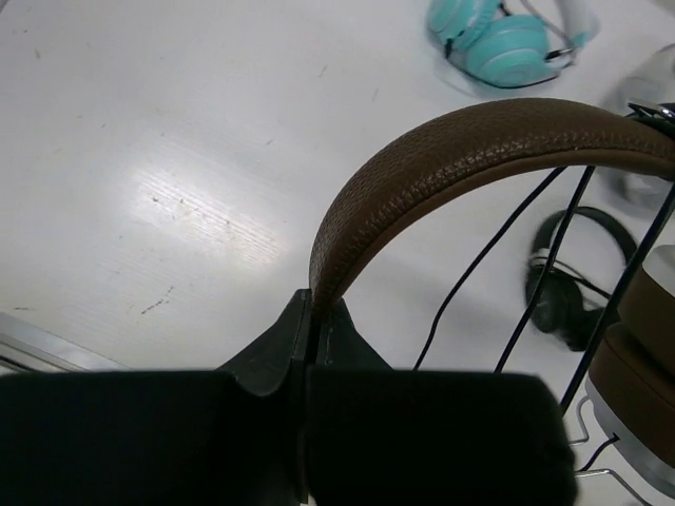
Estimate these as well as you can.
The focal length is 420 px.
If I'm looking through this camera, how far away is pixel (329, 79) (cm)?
46.1 cm, roughly.
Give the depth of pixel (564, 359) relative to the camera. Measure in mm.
Pixel (564, 359) sits about 491 mm away.
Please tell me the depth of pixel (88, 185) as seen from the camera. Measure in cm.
It's about 40.9 cm away.
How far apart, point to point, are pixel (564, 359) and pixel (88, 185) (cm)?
Somewhere around 56.1 cm.
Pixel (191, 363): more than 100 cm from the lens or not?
No
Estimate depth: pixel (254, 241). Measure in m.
Pixel (254, 241) sits about 0.435 m away.
